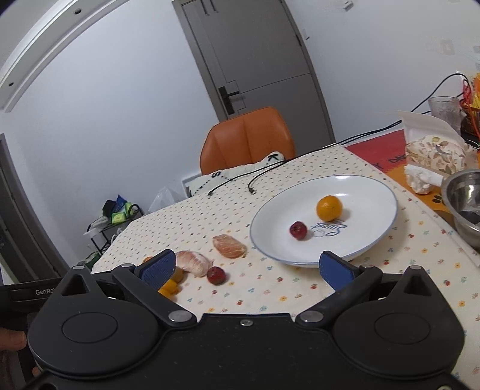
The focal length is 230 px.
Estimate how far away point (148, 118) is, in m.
1.669
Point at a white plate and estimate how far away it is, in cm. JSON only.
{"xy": [369, 202], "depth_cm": 29.1}
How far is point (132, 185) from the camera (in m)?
1.884
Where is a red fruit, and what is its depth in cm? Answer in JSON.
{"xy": [215, 275], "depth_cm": 28.4}
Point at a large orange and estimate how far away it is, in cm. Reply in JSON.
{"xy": [329, 206], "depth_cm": 29.2}
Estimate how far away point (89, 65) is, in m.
1.408
